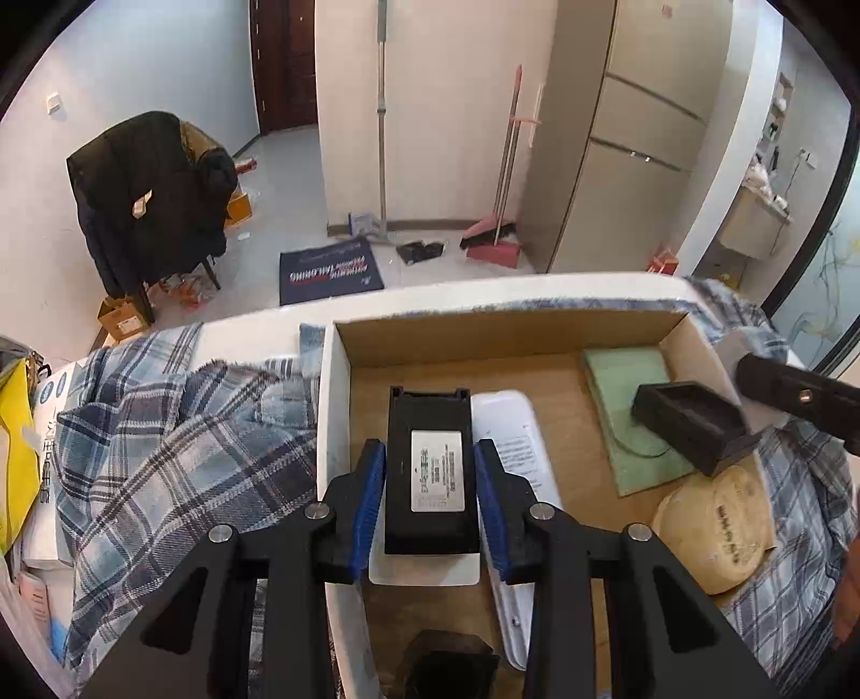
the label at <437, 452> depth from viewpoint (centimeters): 11.8
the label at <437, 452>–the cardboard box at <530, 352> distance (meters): 0.100
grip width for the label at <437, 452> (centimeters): 1.8
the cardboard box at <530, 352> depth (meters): 0.190
